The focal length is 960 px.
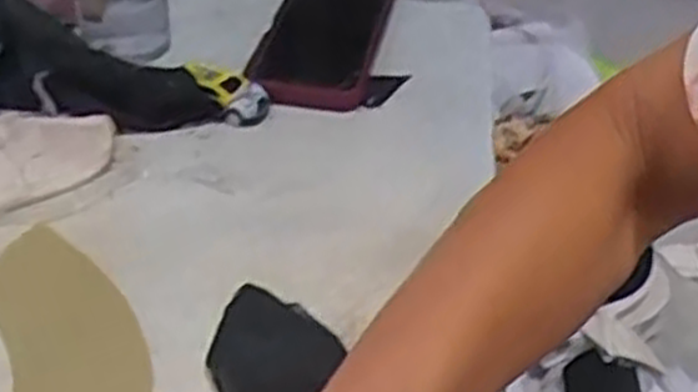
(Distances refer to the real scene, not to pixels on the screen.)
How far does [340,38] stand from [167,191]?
19.0 cm

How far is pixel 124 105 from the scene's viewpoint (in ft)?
1.922

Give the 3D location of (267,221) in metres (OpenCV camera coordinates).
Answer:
(-0.044, 0.014, 0.522)

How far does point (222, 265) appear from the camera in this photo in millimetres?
497

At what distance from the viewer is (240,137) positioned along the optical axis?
1.907ft

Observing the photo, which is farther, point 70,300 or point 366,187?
point 366,187

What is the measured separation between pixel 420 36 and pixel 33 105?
0.273m

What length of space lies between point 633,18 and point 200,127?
128.1 centimetres

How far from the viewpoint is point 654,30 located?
169.0 cm

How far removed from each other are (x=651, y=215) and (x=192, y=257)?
0.235 m

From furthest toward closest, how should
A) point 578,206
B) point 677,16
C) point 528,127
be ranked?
point 677,16 → point 528,127 → point 578,206

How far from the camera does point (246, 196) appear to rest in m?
0.532

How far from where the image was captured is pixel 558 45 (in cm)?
135.2

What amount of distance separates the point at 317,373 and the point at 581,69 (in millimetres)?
1019

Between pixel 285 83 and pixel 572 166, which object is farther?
pixel 285 83

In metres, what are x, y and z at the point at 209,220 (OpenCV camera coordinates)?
(-0.076, 0.013, 0.522)

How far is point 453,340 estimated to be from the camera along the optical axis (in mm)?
305

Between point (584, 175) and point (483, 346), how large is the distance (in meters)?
0.080

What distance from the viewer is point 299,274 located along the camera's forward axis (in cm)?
49.3

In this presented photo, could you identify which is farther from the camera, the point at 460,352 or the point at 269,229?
the point at 269,229

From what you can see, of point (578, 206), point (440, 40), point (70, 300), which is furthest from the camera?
point (440, 40)

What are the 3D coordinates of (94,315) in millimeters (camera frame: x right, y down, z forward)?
(-121, 57, 459)

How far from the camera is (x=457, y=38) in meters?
0.698
